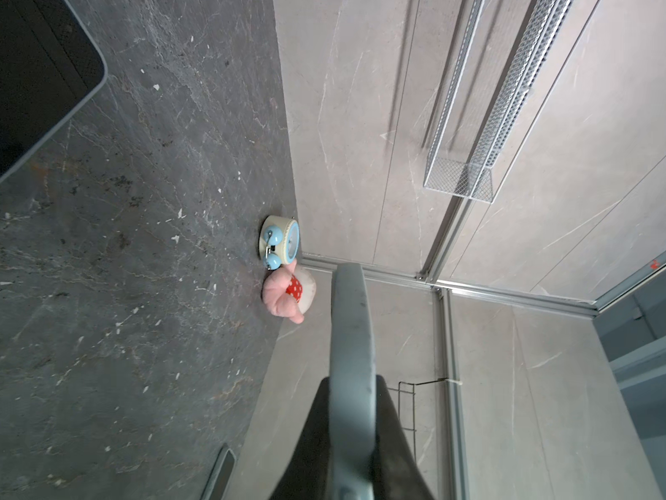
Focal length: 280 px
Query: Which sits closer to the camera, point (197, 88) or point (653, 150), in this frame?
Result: point (197, 88)
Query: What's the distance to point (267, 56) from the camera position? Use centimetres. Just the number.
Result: 43.8
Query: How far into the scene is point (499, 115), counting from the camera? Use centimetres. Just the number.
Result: 46.4
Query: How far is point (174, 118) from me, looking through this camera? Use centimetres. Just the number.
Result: 27.4
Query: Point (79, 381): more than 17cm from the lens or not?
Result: yep
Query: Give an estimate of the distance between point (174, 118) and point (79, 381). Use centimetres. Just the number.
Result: 21.5
